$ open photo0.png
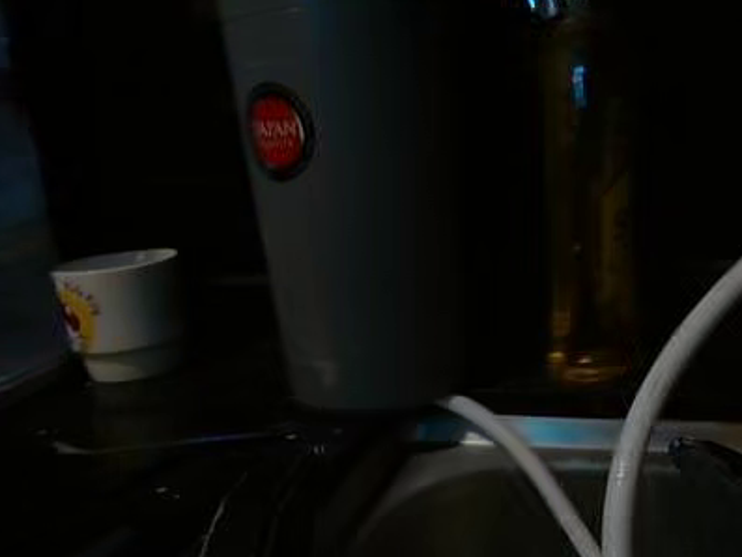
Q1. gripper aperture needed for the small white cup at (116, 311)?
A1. roughly 74 mm

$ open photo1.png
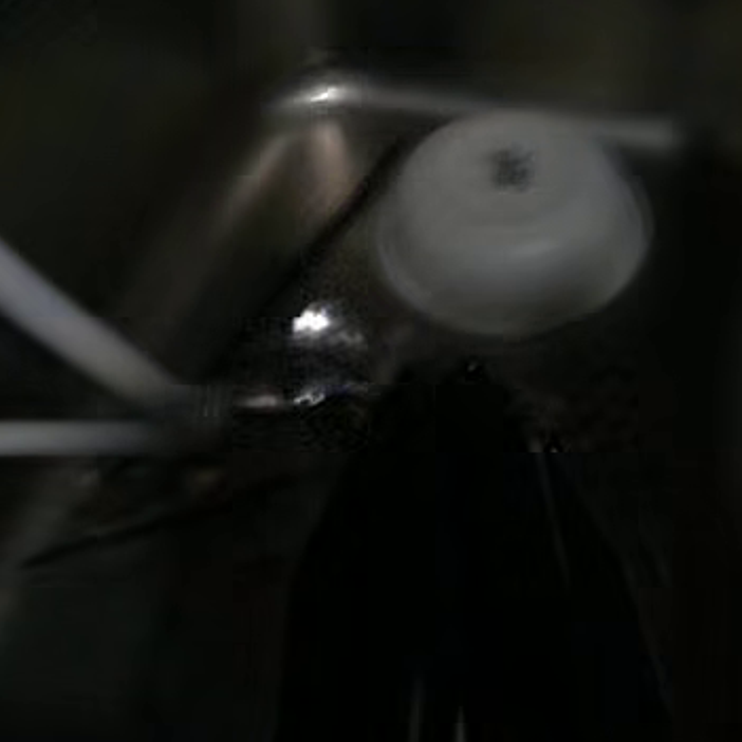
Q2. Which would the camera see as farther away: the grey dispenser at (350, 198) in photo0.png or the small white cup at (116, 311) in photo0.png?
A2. the small white cup

